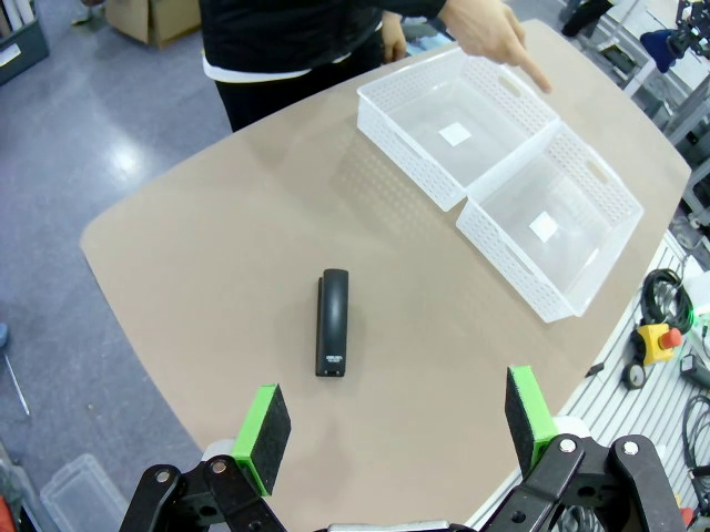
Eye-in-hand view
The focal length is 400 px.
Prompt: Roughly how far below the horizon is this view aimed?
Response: Approx. 65°

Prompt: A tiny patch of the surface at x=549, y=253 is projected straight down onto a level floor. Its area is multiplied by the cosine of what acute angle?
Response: Approx. 1°

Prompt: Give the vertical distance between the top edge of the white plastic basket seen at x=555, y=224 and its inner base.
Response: Approx. 7.2 cm

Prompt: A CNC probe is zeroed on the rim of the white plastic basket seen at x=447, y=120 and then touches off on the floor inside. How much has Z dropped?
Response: Approx. 7.2 cm

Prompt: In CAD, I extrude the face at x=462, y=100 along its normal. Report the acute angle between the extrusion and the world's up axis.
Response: Approx. 1°

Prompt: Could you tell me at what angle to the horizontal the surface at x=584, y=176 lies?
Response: Approx. 84°

